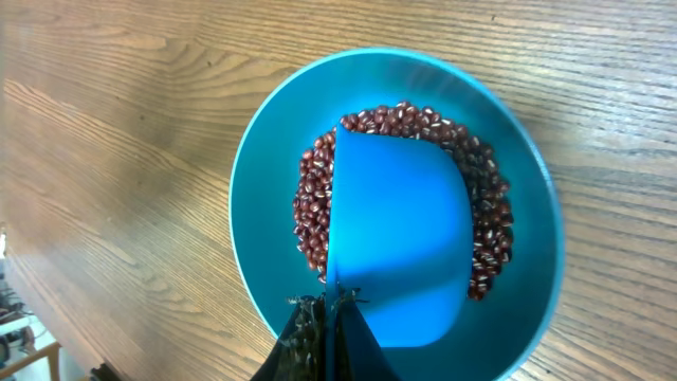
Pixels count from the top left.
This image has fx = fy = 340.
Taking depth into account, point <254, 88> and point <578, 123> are 254 millimeters apart.
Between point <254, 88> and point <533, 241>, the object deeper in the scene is point <254, 88>.
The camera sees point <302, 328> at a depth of 72 millimeters.
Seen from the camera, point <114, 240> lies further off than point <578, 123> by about 279 millimeters.
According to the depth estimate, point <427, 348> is 186 millimeters from the camera.
